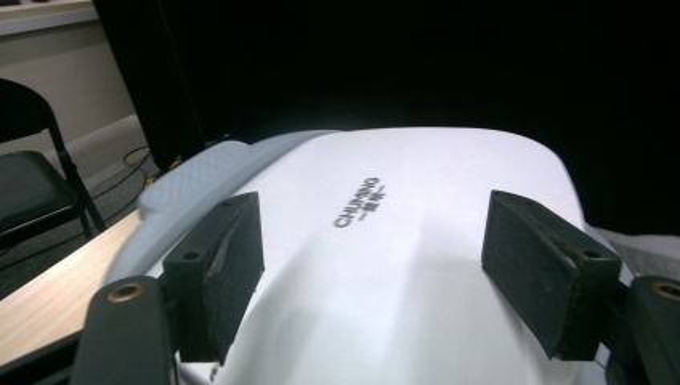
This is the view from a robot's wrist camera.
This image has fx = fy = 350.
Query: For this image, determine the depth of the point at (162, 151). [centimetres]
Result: 150.8 centimetres
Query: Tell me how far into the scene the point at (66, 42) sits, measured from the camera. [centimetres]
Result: 127.8 centimetres
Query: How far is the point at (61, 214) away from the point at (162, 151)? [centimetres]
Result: 65.8 centimetres
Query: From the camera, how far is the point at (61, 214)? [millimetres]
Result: 895 millimetres
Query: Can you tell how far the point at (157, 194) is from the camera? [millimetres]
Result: 166 millimetres
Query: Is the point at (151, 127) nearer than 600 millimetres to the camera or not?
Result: no
